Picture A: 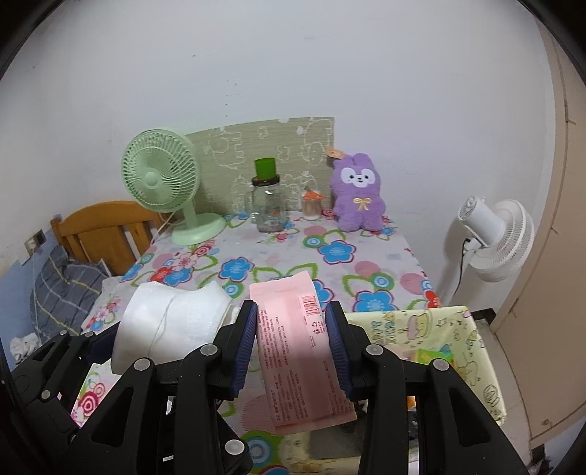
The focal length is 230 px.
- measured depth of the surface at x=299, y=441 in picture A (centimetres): 12
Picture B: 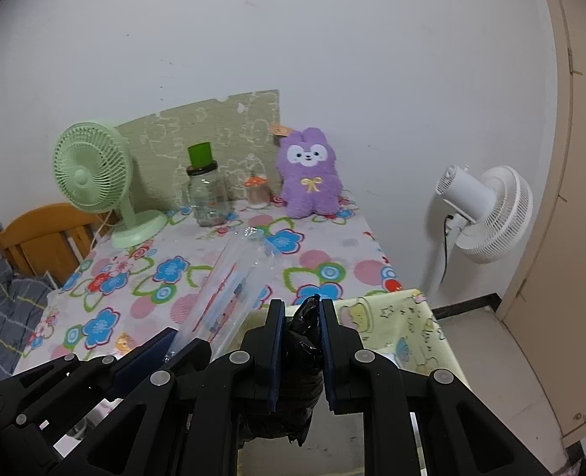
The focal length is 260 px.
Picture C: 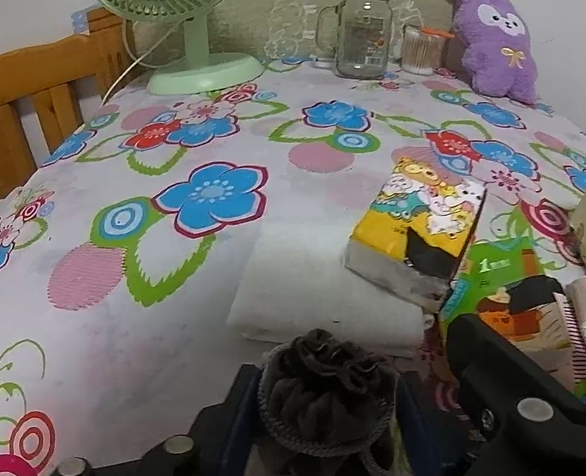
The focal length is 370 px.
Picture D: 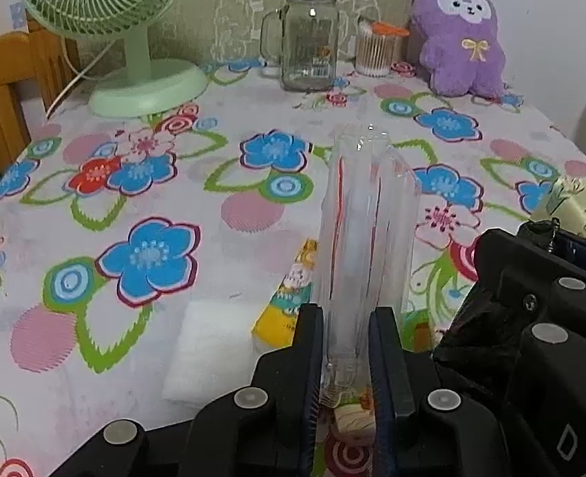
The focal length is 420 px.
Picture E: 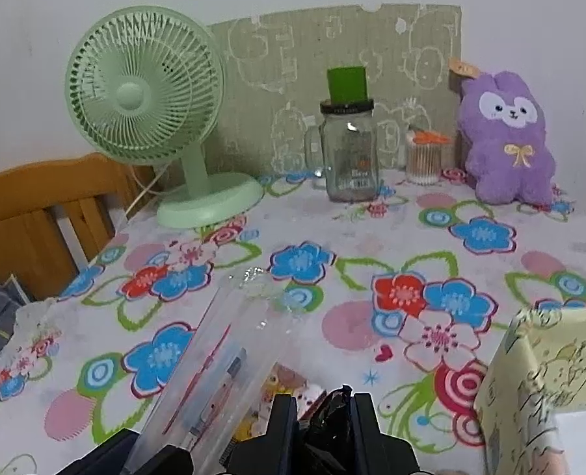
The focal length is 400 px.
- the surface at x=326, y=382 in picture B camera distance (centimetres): 8
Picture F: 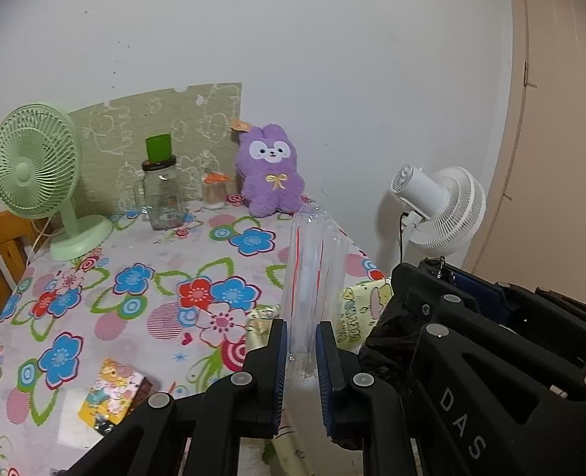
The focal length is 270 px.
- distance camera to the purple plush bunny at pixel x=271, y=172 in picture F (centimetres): 55
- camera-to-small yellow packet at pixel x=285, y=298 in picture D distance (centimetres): 23
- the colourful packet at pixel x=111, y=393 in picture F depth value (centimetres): 17
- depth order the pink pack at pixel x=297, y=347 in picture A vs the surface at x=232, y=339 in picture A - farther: pink pack at pixel x=297, y=347 in picture A
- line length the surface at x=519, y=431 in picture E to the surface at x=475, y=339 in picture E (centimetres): 16
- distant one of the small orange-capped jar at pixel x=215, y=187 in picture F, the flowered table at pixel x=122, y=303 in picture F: small orange-capped jar
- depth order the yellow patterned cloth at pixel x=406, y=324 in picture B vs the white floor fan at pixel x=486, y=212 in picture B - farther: white floor fan
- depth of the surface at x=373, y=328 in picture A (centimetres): 22
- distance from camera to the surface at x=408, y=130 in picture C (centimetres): 35
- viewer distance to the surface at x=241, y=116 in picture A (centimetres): 55
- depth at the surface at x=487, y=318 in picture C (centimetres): 14
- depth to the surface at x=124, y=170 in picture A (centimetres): 42
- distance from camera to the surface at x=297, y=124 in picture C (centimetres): 36
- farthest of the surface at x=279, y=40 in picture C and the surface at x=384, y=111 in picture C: surface at x=279, y=40 in picture C
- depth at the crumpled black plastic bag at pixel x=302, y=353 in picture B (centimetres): 11
